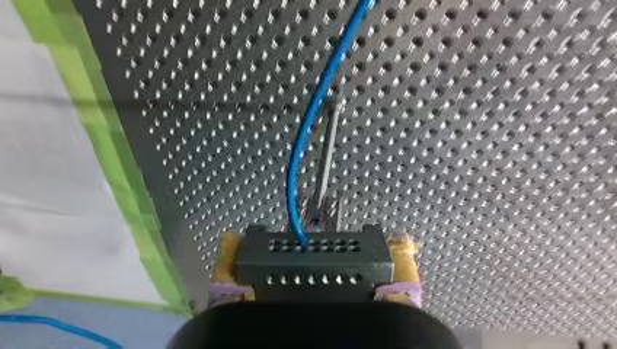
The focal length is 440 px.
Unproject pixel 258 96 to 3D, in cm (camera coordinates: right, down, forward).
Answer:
(-4.3, -7.5, 36.3)

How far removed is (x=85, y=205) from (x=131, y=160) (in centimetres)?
12.0

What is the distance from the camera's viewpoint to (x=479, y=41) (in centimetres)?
30.3

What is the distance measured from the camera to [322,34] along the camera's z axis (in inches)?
12.43

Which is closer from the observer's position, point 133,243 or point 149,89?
point 149,89

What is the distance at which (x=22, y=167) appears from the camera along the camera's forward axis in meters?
0.48

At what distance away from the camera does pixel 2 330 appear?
79.2 cm

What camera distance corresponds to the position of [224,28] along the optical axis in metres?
0.32

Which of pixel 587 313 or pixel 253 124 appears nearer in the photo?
pixel 253 124

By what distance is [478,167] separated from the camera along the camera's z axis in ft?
1.25

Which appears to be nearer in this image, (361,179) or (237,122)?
(237,122)

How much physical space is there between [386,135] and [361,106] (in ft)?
0.12

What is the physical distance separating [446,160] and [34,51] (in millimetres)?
360

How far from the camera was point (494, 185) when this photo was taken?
1.291 ft

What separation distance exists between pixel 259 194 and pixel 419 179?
0.16 m

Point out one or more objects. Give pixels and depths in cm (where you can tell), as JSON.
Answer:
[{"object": "perforated table", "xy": [480, 146], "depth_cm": 36.6}, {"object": "thin metal post", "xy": [329, 153], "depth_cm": 31.9}, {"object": "blue cable", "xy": [296, 157]}, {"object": "black connector", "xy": [313, 256], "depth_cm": 11.3}]

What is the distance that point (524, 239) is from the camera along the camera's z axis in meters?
0.44

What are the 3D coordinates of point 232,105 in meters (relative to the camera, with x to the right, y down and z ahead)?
(-0.067, -0.069, 0.373)
